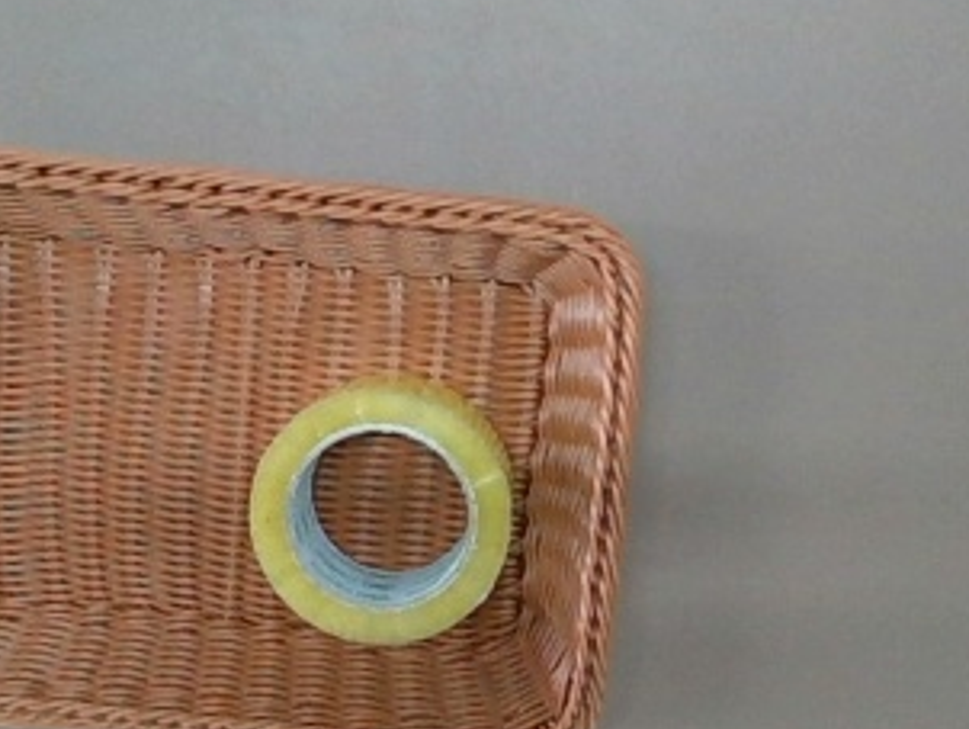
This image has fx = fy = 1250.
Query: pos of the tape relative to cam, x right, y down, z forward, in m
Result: (-0.054, 0.098, 0.533)
